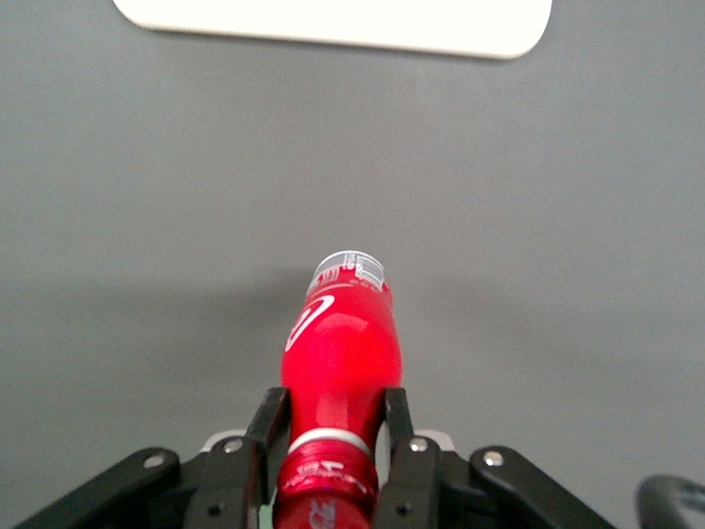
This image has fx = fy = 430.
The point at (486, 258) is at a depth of 0.43 m.
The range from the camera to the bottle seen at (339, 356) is 0.16 m.
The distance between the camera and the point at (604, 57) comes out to 0.39 m.
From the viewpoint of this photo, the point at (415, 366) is 0.46 m away.
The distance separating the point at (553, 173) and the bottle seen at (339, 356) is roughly 0.35 m.
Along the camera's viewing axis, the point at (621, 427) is 0.49 m out.
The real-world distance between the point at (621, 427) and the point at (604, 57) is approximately 0.40 m.
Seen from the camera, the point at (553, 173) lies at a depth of 0.41 m.
